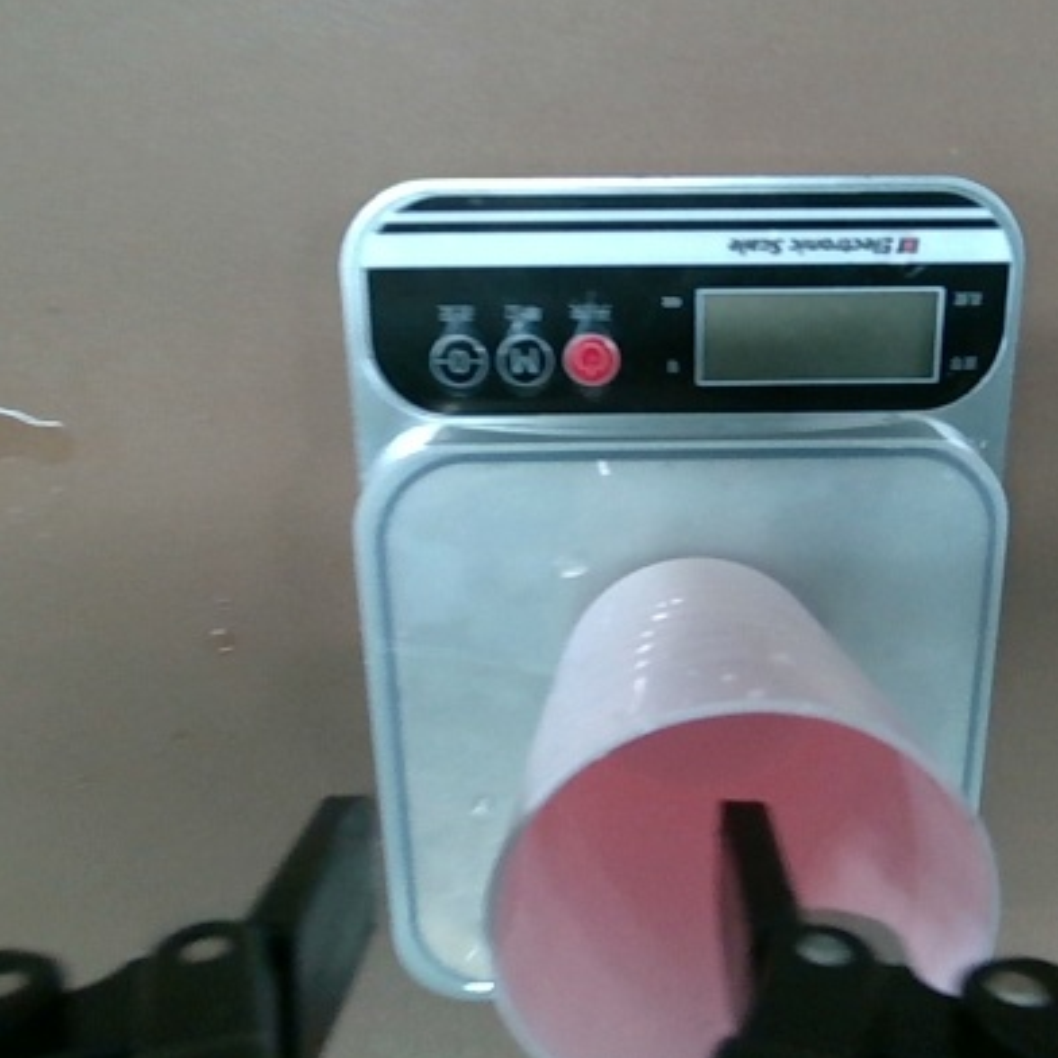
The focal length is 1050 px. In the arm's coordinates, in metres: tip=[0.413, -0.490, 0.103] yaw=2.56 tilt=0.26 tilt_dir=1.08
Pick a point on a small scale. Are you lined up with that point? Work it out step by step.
Small scale: pixel (468, 611)
Going straight down, the gripper lands at: (544, 854)
Offset right in the picture ≈ -0.020 m
Offset up in the picture ≈ 0.001 m
Picture right, in the arm's axes = (cos(yaw), sin(yaw)) = (cos(2.56), sin(2.56)) = (-0.836, 0.549)
Picture up, in the arm's axes = (-sin(yaw), cos(yaw)) = (-0.549, -0.836)
Move = offset right · picture right + offset up · picture up = -0.020 · (-0.836, 0.549) + 0.001 · (-0.549, -0.836) = (0.016, -0.012) m
Goal = tip + move = (0.413, -0.490) + (0.016, -0.012) = (0.429, -0.502) m
Distance to move = √(0.016² + (-0.012)²) = 0.02000 m
Lined up (within 0.02 m)? 0.02000 ≥ 0.02, so no
